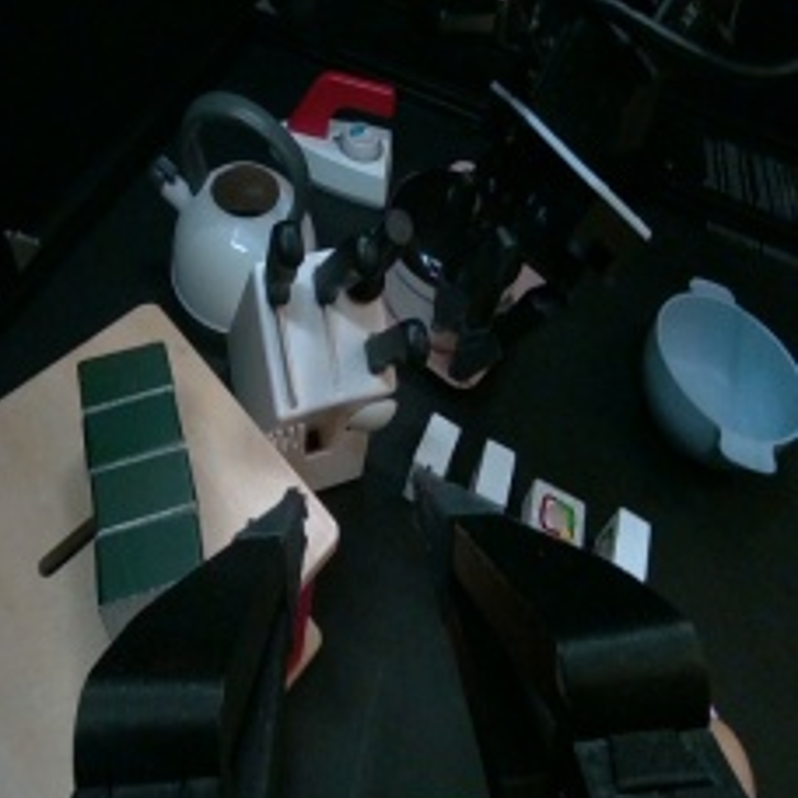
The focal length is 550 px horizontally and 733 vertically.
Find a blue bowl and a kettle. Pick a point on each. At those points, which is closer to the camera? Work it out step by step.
Blue bowl: pixel (726, 355), depth ≈ 48.7 cm
Kettle: pixel (236, 236), depth ≈ 40.8 cm
Depths: 40.8 < 48.7
Answer: kettle
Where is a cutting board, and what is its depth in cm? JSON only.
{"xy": [1, 544], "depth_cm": 23.0}
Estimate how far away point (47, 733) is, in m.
0.202
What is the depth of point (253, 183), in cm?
43.5
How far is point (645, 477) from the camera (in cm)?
44.0
